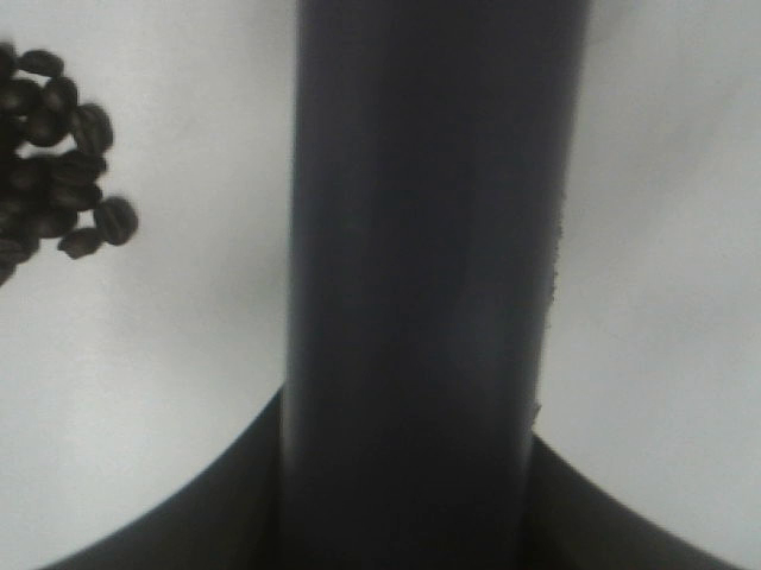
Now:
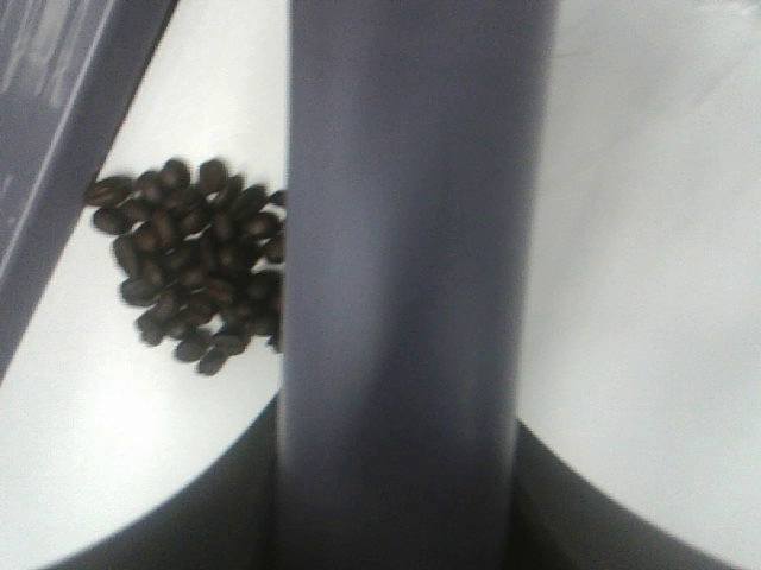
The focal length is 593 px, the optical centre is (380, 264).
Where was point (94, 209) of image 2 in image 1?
out of view
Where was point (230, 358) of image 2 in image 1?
[11, 268]
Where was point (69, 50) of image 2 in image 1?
out of view
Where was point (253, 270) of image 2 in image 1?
[20, 155]
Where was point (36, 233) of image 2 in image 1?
out of view
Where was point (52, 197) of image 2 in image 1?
out of view
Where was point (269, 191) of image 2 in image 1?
[22, 51]
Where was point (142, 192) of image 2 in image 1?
out of view
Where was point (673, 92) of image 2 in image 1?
out of view
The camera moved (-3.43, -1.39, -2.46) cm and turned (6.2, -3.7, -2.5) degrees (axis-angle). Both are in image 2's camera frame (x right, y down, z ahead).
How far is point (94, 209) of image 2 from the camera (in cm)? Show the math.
Same point in image 1: out of view, so can't triangulate
Depth ≈ 15.4 cm
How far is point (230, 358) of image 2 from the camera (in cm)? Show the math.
Same point in image 1: (11, 268)
Lens distortion: small
Without the rotation = (11, 268) rotated by (-6.2, 3.7, 2.5) degrees = (59, 316)
Parallax in x = 59 - 230 = -171 px
Pixels from centre = 59 - 380 = -321 px
Depth = (focal length * move right - pixels from centre * move ahead) / parallax = (593 * (-3.43) - (-321) * (-2.46)) / (-171) = (-2033.99 - 789.66) / (-171) = -2823.65 / (-171) = 16.5 cm
